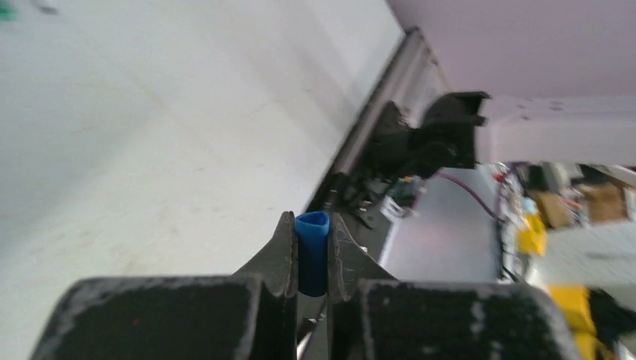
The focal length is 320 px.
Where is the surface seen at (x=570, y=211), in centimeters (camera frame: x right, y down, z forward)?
(220.0, 26.6, 280.8)

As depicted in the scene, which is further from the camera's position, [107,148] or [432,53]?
[432,53]

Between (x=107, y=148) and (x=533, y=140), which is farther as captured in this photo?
(x=533, y=140)

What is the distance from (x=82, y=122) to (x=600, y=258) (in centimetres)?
365.0

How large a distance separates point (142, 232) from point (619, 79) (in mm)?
735

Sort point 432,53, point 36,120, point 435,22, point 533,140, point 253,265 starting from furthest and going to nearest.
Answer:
point 432,53 > point 435,22 > point 533,140 > point 36,120 > point 253,265

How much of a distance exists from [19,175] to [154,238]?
9.1 cm

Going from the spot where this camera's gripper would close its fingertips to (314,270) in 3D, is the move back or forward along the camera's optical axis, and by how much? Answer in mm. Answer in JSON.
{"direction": "back", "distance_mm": 37}

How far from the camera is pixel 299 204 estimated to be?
0.36 metres

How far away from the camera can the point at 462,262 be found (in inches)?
23.68

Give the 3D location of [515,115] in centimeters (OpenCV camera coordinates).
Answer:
(19.3, -6.5, 31.6)

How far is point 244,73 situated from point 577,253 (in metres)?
3.52

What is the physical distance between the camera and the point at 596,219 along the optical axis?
270.8cm

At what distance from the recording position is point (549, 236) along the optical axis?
9.606ft

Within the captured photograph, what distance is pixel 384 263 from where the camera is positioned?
437 mm

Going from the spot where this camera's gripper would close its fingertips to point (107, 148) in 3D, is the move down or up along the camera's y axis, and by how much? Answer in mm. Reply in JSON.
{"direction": "up", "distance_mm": 41}

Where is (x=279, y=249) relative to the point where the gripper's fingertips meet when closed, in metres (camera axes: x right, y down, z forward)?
(-0.010, 0.003, -0.051)

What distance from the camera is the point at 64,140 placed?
0.715ft

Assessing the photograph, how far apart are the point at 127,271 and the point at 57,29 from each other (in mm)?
178

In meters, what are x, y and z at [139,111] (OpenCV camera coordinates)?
(-0.143, -0.055, 0.254)

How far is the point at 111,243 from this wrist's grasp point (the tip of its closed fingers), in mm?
170

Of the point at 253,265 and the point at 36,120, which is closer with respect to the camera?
the point at 253,265

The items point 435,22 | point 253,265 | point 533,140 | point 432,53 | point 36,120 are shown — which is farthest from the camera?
point 432,53

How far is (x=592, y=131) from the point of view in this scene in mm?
279

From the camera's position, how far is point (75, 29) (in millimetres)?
231

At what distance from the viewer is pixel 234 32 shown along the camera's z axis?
32.6cm

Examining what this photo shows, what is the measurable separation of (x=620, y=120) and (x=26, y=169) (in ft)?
1.46
